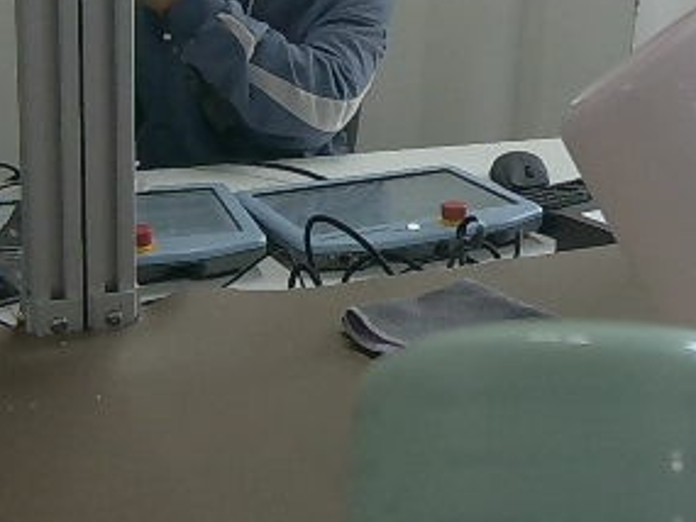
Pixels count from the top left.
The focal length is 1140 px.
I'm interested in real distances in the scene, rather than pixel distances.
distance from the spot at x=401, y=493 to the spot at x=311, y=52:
1.41 m
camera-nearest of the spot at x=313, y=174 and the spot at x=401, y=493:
the spot at x=401, y=493
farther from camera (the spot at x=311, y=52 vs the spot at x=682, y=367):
the spot at x=311, y=52
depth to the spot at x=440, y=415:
0.11 m
